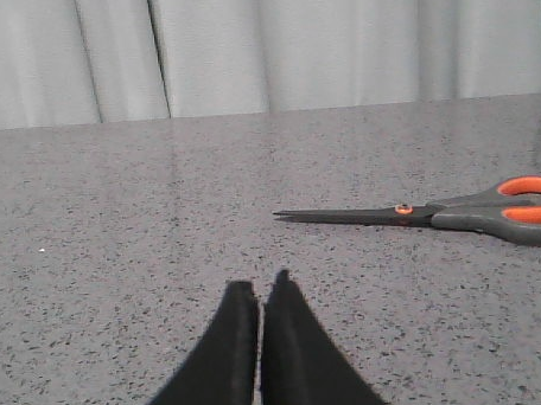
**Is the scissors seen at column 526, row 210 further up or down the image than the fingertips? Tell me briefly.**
The scissors seen at column 526, row 210 is further up in the image.

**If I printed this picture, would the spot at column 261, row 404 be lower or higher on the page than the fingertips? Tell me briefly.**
The spot at column 261, row 404 is lower in the picture.

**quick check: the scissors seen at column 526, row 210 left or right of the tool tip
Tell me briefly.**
Right, judging by the image.

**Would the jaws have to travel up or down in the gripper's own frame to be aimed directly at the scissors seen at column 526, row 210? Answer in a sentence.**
It's down.

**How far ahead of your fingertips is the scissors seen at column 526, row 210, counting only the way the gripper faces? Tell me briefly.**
Approx. 21.2 cm.

